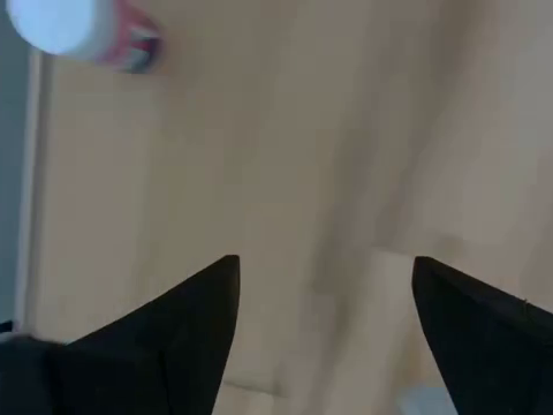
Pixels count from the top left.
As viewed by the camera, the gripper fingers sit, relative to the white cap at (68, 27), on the right.
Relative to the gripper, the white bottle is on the left.
